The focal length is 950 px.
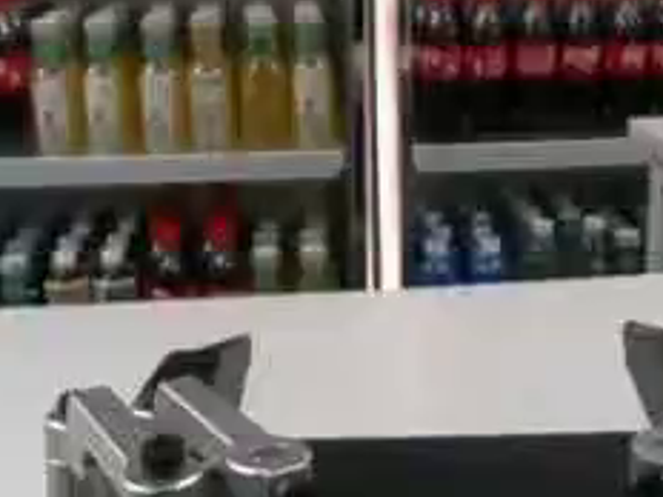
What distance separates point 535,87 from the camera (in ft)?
4.504

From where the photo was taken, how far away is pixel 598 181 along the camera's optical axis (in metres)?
1.561

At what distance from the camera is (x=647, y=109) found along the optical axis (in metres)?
1.387

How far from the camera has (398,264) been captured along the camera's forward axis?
50.72 inches

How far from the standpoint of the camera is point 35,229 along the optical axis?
1.539m

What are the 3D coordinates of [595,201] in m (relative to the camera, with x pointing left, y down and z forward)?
(-0.448, -0.079, 1.565)

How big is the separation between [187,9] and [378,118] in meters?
0.370

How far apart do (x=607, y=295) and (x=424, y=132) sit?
2.593 feet

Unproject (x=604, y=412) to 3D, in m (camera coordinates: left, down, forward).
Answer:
(-0.135, 0.080, 0.465)

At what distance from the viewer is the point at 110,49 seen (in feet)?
4.371

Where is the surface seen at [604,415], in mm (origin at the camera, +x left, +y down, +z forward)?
(-134, 81, 461)

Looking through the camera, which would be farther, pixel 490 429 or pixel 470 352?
pixel 470 352

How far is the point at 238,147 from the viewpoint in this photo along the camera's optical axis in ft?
4.503

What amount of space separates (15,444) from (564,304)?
13.02 inches

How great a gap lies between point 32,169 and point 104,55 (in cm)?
18.5

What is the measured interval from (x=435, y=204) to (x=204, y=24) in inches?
19.81

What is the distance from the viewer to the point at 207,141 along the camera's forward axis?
135.8cm

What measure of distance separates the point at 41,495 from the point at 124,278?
1.002 meters

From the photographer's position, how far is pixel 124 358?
541mm
